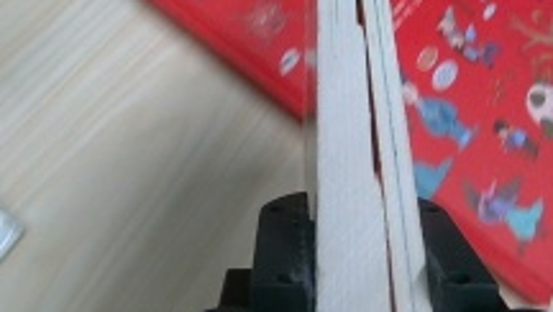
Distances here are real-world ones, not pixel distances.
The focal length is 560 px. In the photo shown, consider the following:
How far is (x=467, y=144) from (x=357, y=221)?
195mm

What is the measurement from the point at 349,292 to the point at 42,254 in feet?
0.619

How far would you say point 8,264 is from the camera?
227 millimetres

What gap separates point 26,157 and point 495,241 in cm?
21.0

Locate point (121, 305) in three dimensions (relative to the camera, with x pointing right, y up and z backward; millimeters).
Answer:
(-63, -62, -226)

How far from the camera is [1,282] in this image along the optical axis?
22.4cm

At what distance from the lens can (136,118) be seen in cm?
25.9

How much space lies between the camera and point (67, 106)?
0.843ft

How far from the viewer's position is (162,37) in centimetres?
27.7

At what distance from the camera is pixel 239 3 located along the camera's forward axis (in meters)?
0.277

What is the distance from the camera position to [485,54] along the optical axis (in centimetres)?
28.2

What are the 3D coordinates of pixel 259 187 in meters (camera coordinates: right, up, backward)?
(-0.007, -0.015, -0.253)

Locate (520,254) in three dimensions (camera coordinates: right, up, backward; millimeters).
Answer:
(111, -45, -244)

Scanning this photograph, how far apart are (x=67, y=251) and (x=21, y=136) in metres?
0.057

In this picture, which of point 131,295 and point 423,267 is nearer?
point 423,267

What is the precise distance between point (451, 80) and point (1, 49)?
0.213m

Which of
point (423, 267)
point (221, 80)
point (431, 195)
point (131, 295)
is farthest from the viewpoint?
point (221, 80)

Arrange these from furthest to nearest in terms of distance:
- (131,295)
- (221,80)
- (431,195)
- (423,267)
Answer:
(221,80), (431,195), (131,295), (423,267)

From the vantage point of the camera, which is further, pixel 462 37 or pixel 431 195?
pixel 462 37

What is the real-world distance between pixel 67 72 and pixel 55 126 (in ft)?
0.090

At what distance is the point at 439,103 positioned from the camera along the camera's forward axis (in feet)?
0.880

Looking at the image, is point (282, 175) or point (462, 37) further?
point (462, 37)

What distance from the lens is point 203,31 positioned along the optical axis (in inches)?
10.59
